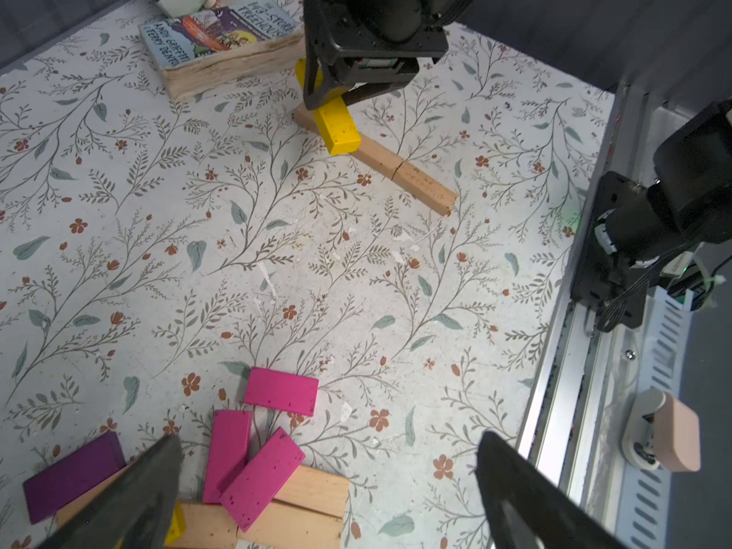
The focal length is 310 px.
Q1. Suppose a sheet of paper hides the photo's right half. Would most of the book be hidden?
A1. No

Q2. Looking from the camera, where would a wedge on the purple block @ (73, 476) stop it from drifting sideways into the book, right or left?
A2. Right

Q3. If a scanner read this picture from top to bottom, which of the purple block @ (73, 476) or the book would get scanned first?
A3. The book

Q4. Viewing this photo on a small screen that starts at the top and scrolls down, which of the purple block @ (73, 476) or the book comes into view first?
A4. The book

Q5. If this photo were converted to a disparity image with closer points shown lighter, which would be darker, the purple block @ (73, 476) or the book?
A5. The book

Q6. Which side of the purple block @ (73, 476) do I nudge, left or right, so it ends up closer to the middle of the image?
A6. Left

